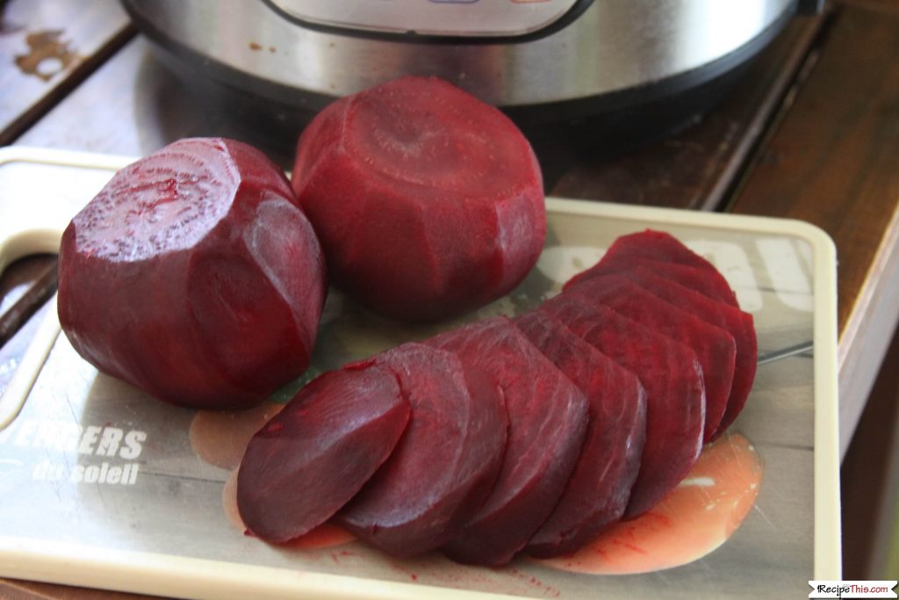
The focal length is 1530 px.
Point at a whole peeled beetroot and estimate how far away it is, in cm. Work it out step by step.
Position in the image: (193, 276)
Endpoints: (110, 182), (285, 381)
Size in the image = √((285 − 110)² + (381 − 182)²) = 265 px
True size ≈ 7.2 cm
Distance from the camera = focal length × true size / size in the image = 1530 × 7.2 / 265 = 41.6 cm
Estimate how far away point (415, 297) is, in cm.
44.9
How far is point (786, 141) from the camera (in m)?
0.55
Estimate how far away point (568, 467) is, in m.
0.40
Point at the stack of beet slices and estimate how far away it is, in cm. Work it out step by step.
Position in the image: (514, 417)
Endpoints: (240, 515), (751, 335)
Size in the image = √((751 − 240)² + (515 − 335)²) = 542 px
True size ≈ 14.4 cm
Distance from the camera = focal length × true size / size in the image = 1530 × 14.4 / 542 = 40.6 cm
